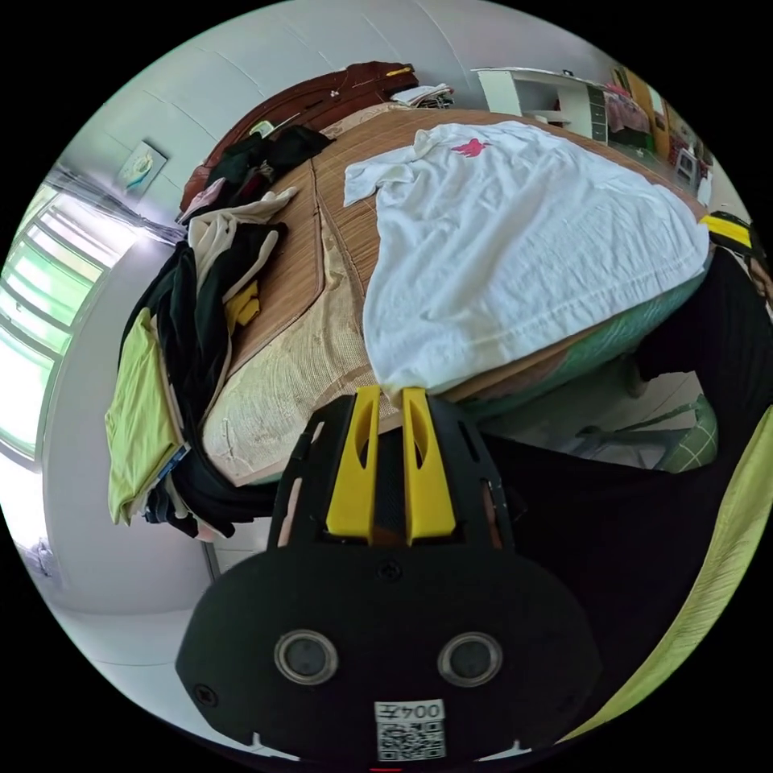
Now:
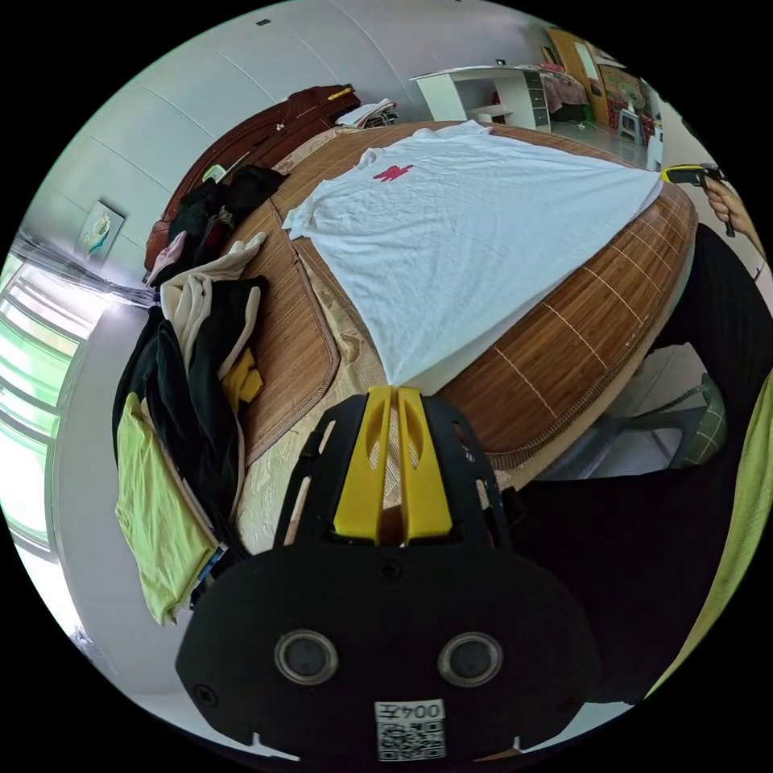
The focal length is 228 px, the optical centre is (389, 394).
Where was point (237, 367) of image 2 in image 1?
[241, 294]
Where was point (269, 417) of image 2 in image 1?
[255, 337]
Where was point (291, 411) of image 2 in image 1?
[273, 330]
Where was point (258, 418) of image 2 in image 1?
[247, 338]
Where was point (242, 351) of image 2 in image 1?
[249, 282]
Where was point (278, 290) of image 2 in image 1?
[294, 236]
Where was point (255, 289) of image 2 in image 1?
[274, 232]
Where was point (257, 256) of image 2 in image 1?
[285, 207]
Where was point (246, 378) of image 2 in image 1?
[246, 304]
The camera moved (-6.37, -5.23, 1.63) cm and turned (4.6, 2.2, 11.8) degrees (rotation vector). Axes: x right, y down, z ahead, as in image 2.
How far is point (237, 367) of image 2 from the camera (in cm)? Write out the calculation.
Same point in image 1: (241, 294)
Lens distortion: too large to triangulate
Depth by eye ≈ 34.0 cm
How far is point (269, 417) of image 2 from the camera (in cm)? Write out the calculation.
Same point in image 1: (255, 337)
Lens distortion: too large to triangulate
Depth by eye ≈ 30.2 cm
